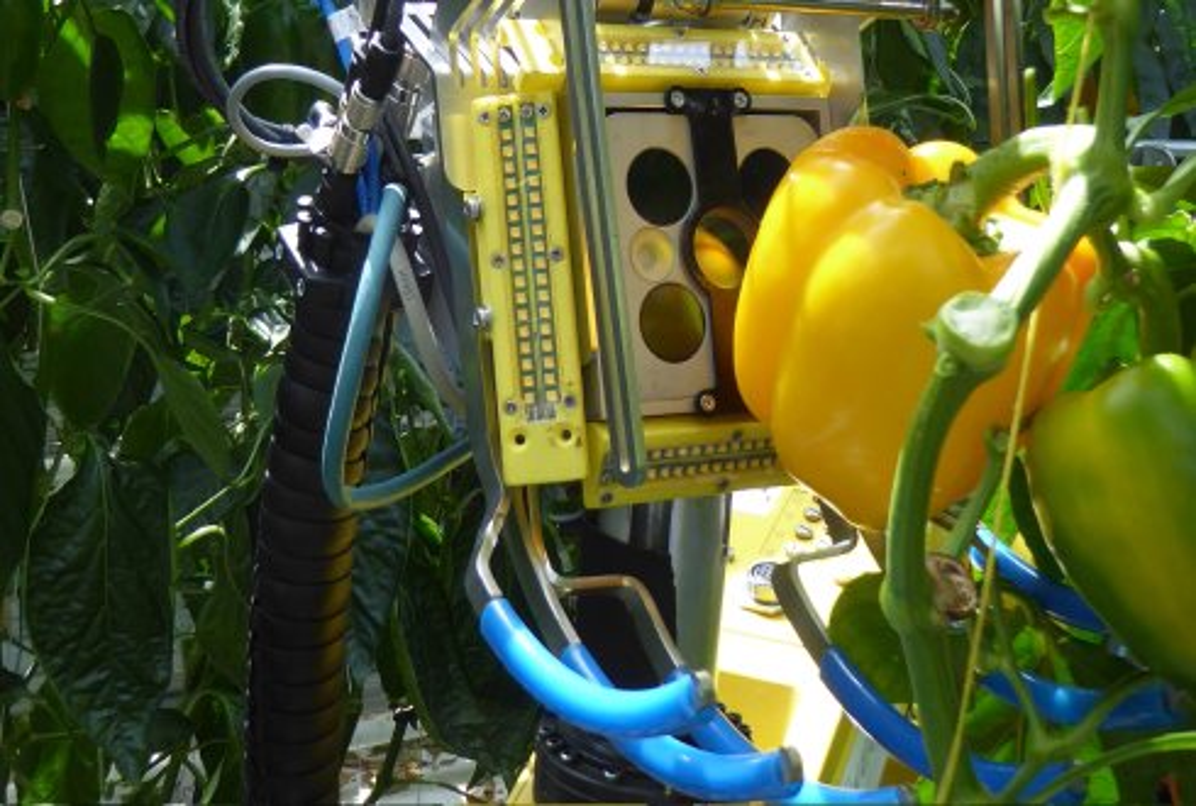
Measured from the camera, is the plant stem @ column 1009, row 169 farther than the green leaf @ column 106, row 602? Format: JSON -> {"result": false}
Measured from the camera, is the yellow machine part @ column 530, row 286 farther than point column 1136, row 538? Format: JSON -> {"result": true}
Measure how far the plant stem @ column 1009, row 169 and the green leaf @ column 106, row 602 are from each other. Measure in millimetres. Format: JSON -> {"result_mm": 667}
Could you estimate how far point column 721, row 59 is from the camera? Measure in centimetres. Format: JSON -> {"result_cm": 75.5}
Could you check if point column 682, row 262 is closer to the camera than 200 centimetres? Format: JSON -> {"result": true}
